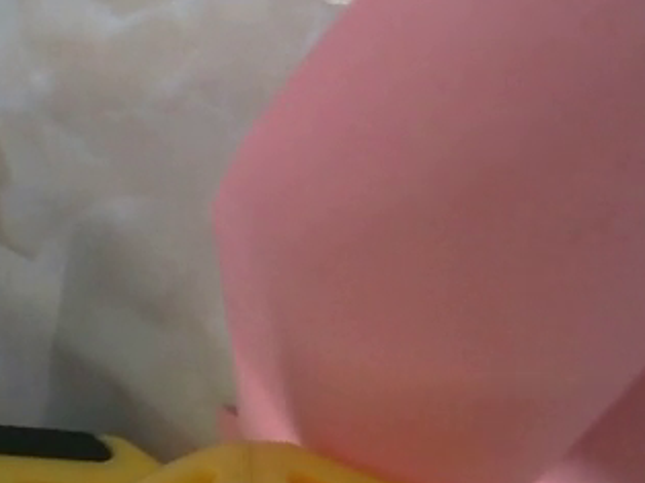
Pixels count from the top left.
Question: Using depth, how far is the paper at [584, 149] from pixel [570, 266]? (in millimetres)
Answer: approx 13mm

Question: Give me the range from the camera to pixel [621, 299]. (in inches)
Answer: Estimated at 3.5in.

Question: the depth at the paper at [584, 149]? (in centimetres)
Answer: Looks like 8.7cm.

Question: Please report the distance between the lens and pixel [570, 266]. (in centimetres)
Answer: Its depth is about 9.2cm.

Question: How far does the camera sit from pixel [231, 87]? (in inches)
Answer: I'd estimate 4.4in.

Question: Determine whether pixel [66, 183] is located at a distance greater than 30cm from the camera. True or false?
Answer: False

